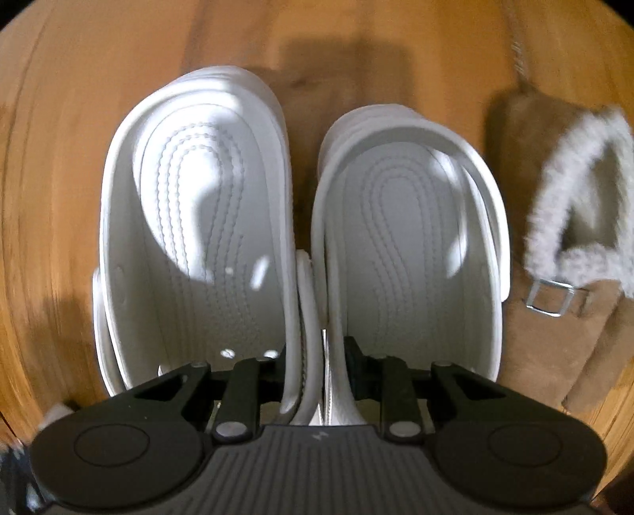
For pixel (148,193) and pixel (408,94), which is farther from the camera?
Answer:
pixel (408,94)
For pixel (92,357) and pixel (83,136), which is farther from the camera?
Answer:
pixel (92,357)
i need the depth for pixel (218,61)
[centimetres] Roughly is fine.
Answer:
about 23cm
Next, the distance between pixel (408,94) and pixel (92,357). [centimetres] Roughly is fine.
Answer:
about 46cm
Say how far pixel (218,61) is from pixel (303,94). [centimetres] Roughly is fine.
Answer:
about 10cm
What is the Euclidean distance between pixel (373,23) and pixel (148,193)? [centimetres] Roughly is fine.
Answer:
about 26cm
What depth does the camera see pixel (373,23) at? [centimetres] Roughly is fine.
Answer:
about 21cm
Camera distance of pixel (303,94)? [centimetres] Roughly is fine.
Answer:
about 23cm
